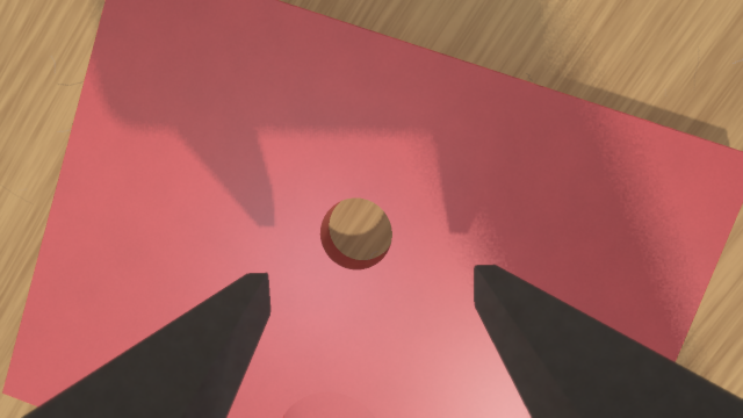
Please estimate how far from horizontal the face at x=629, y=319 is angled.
0°
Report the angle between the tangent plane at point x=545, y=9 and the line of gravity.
90°
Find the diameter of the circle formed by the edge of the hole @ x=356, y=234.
2.5 centimeters
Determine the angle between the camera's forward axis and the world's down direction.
8°
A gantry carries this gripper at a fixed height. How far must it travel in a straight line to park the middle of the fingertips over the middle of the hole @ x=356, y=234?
1.4 centimeters
